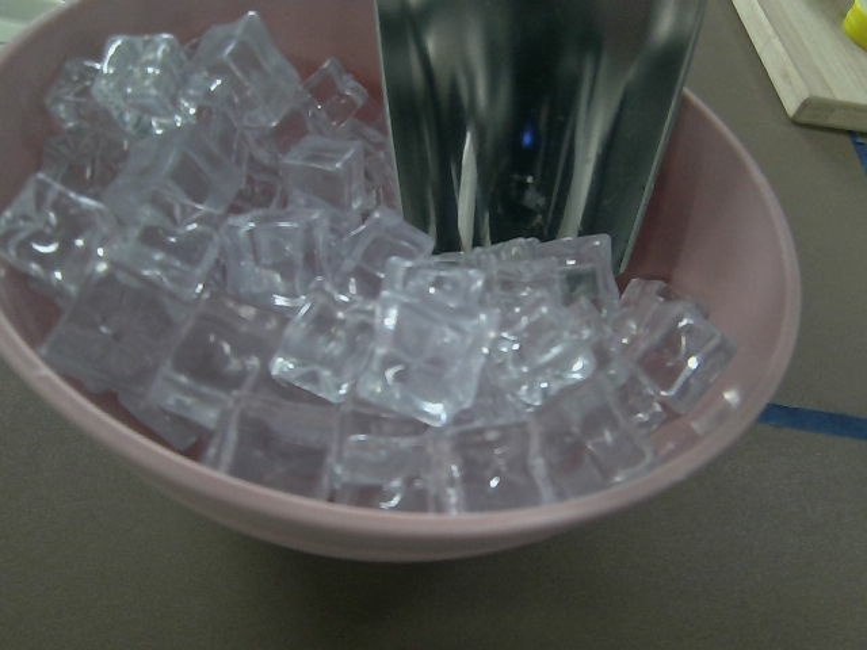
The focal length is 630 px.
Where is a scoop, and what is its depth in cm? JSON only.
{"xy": [542, 123], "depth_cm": 19.9}
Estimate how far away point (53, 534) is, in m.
0.186
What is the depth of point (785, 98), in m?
0.378
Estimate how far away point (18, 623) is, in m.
0.171
